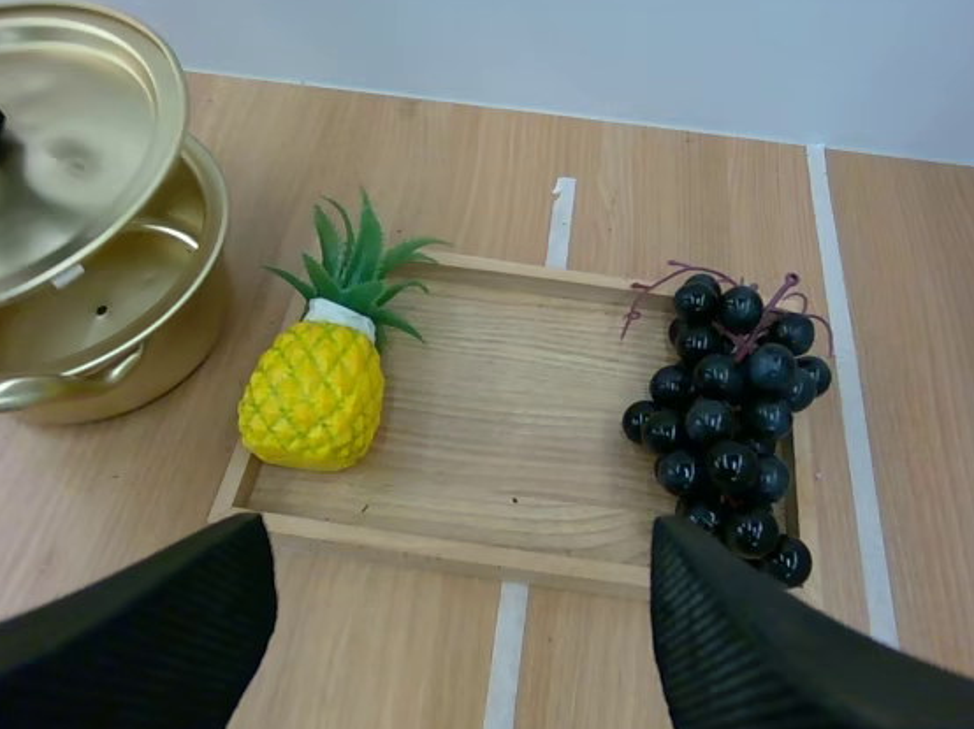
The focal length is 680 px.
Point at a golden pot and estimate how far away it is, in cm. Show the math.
Position in the image: (51, 362)
Opposite edges: (7, 409), (226, 222)
Apparent span = √((226 - 7)² + (409 - 222)²) = 288 px
True span ≈ 11.4 cm
Distance from the camera = focal length × true span / apparent span = 680 × 11.4 / 288 = 26.9 cm
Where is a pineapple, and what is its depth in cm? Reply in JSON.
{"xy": [310, 411], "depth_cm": 27.1}
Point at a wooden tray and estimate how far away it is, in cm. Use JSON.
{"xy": [501, 473], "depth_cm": 32.0}
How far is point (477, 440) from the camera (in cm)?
32.8
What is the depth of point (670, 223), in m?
0.417
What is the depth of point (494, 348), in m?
0.354
